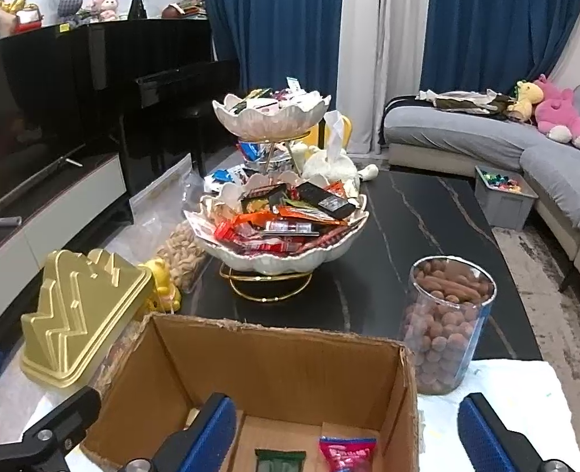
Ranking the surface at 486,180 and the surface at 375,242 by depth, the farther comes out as the surface at 486,180.
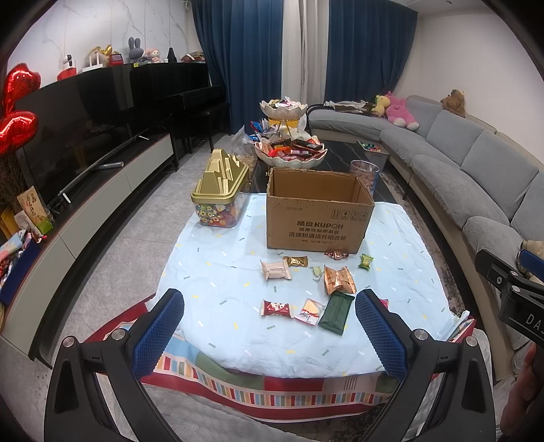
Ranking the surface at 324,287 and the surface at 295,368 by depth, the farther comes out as the surface at 324,287.
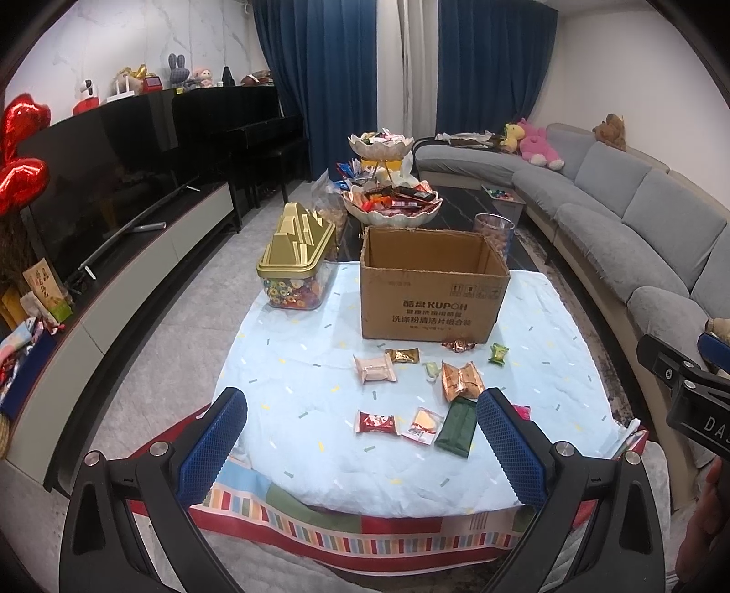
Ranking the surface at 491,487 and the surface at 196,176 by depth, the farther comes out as the surface at 196,176.
